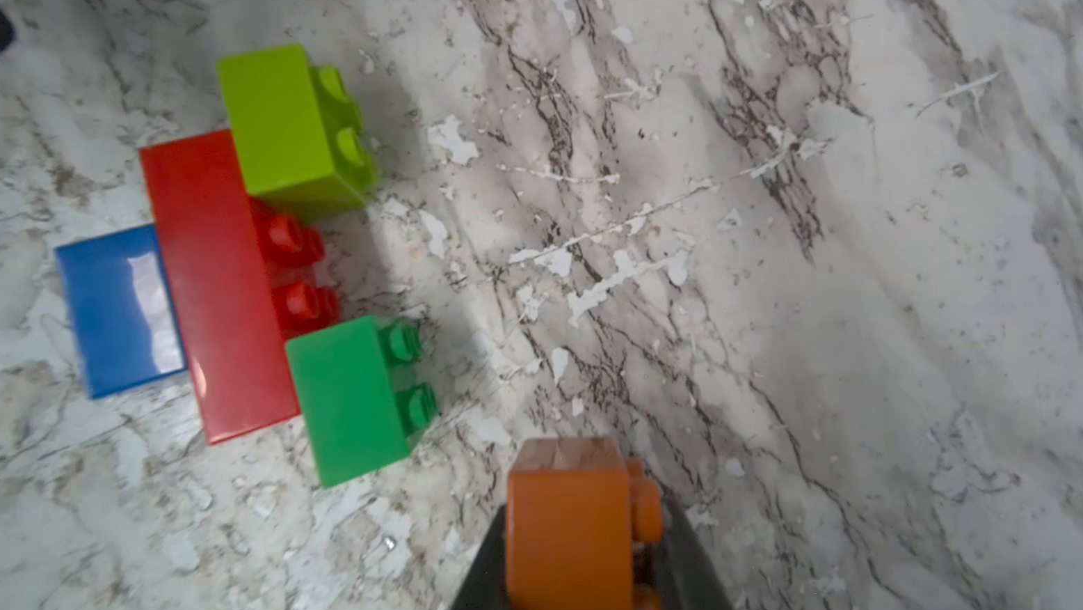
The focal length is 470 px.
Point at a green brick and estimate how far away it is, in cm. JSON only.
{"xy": [370, 409], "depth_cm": 10.5}
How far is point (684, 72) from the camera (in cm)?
16.4
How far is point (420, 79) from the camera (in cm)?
14.7
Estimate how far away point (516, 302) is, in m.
0.144
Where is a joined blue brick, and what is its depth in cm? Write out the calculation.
Position in the image: (115, 287)
Edge pixels: (103, 236), (138, 385)
Size in the image = √((138 - 103)² + (385 - 236)²) = 153 px
True size ≈ 3.1 cm
Distance = focal length × true size / size in the image = 470 × 3.1 / 153 = 9.5 cm
